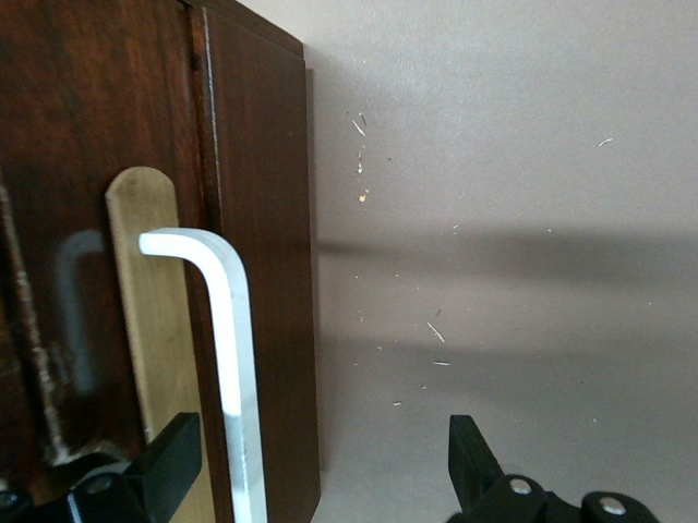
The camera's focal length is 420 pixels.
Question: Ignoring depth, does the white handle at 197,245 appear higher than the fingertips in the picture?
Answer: Yes

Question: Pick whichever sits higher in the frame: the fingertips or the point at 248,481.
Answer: The fingertips

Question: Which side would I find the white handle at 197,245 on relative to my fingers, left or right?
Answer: Left

